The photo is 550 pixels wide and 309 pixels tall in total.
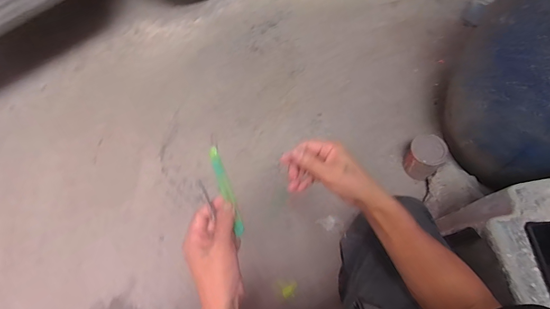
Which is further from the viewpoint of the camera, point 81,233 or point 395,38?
point 395,38

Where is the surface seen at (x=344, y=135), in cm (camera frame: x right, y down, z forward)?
(23.1, -6.3, 112.7)

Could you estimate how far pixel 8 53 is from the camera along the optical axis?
133.3cm

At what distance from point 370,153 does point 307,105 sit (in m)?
0.287

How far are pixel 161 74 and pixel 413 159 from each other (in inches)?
36.99

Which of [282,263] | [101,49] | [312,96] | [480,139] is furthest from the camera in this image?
[101,49]

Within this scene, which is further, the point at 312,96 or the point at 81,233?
the point at 312,96

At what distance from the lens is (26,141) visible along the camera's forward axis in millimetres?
1192

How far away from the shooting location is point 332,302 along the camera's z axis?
2.975ft

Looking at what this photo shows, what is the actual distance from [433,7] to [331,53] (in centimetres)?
47.8

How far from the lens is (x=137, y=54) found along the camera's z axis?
1.340m

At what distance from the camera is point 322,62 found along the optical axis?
1291mm

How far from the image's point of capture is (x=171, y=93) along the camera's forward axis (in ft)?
4.151

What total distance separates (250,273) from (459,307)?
0.590 m

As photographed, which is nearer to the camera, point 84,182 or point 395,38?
point 84,182

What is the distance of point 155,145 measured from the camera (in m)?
1.178

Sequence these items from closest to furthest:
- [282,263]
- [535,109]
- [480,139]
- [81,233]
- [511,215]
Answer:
[511,215], [535,109], [480,139], [282,263], [81,233]

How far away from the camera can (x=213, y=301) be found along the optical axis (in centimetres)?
41.2

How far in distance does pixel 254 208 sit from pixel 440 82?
78.3cm

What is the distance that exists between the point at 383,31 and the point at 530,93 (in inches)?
30.15

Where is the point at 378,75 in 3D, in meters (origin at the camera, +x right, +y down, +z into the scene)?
(0.372, -0.283, 1.218)

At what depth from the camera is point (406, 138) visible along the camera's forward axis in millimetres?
1089

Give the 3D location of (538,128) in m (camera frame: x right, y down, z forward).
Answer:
(0.534, -0.053, 0.677)
